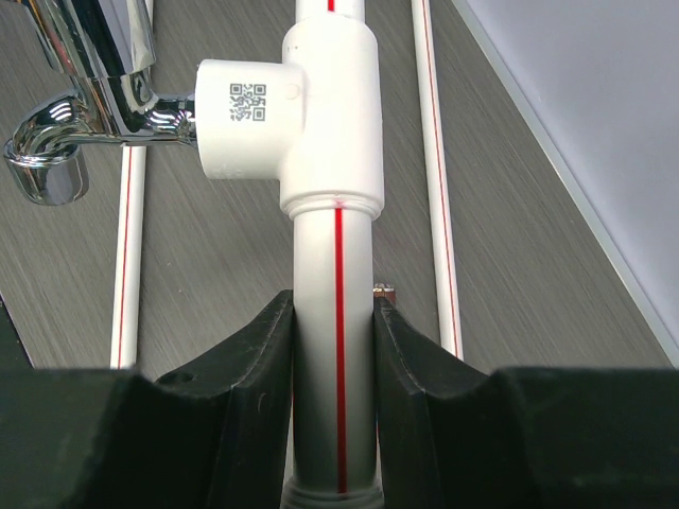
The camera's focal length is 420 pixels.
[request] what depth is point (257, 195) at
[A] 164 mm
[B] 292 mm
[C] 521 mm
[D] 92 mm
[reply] C
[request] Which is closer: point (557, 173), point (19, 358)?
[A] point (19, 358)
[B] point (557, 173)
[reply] A
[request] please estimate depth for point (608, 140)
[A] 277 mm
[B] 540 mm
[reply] B
